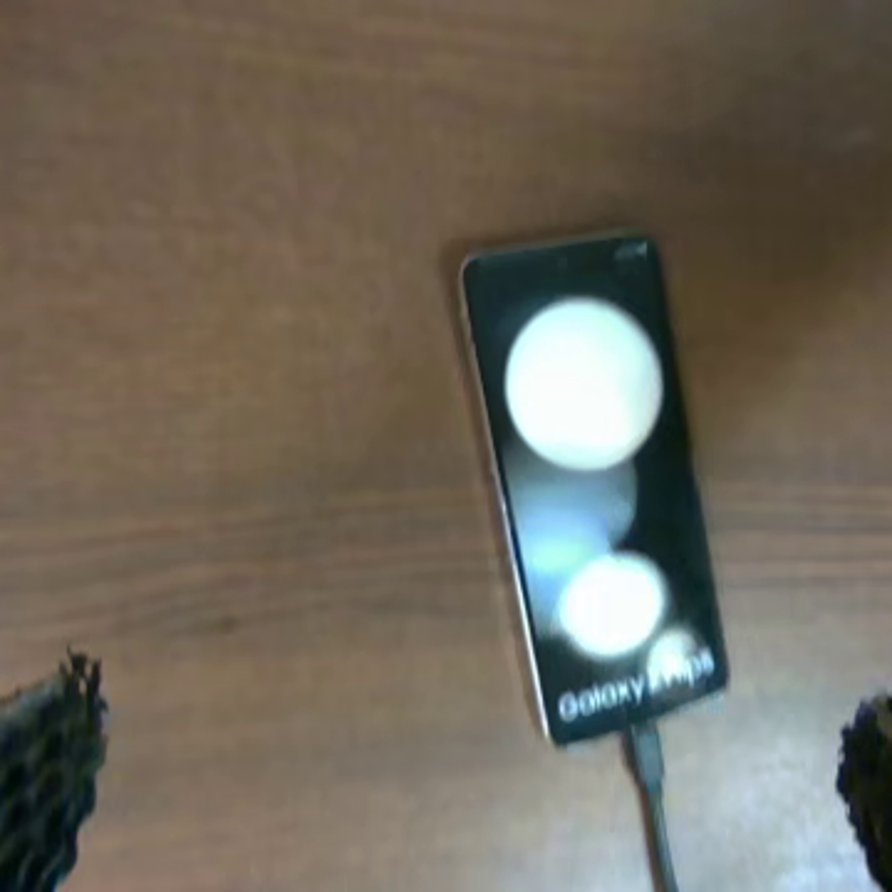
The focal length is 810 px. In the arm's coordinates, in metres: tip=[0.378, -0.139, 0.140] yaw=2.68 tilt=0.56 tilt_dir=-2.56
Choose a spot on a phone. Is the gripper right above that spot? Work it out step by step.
Phone: at (568, 318)
Going straight down, the gripper lands at: (330, 568)
Error right in the image ≈ 0.073 m
Error up in the image ≈ 0.080 m
Image right, in the arm's axes = (cos(yaw), sin(yaw)) = (cos(2.68), sin(2.68)) = (-0.895, 0.445)
Image up, in the arm's axes = (-sin(yaw), cos(yaw)) = (-0.445, -0.895)
Move = error right · image right + error up · image up = 0.073 · (-0.895, 0.445) + 0.080 · (-0.445, -0.895) = (-0.101, -0.039) m
New position = tip + move = (0.378, -0.139) + (-0.101, -0.039) = (0.277, -0.178) m
Distance to move = √((-0.101)² + (-0.039)²) = 0.108 m
Lined up (within 0.02 m)? 0.108 ≥ 0.02, so no
